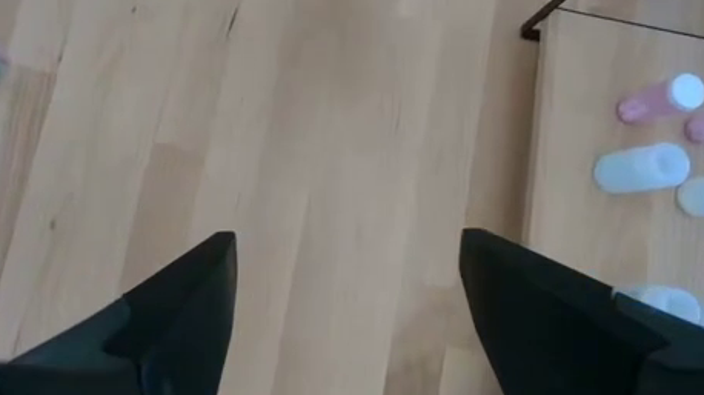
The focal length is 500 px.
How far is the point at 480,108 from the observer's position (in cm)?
47.4

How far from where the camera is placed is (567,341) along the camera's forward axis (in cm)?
7.6

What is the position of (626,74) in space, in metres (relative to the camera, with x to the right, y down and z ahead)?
(0.238, -0.108, 0.453)

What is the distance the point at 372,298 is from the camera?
0.440 meters

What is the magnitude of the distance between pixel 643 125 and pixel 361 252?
0.874 feet

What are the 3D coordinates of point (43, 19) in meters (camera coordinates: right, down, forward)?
(-0.275, -0.159, 0.408)

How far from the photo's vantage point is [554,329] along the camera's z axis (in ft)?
0.258

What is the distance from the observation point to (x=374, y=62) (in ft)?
1.508

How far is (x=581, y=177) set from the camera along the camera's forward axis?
43.6cm

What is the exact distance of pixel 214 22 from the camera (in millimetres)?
435

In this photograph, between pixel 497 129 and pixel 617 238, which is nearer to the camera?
pixel 617 238

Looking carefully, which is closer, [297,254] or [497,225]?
[297,254]

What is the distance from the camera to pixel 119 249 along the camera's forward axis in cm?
40.4

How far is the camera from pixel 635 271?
17.13 inches

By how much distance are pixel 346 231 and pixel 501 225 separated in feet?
0.466

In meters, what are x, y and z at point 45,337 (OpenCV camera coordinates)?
(-0.251, 0.115, 0.388)

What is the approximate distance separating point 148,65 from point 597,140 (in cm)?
39.5

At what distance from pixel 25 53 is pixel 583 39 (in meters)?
0.492

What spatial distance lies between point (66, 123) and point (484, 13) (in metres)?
0.400

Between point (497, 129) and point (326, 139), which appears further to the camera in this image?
point (497, 129)

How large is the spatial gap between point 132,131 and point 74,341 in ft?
1.298
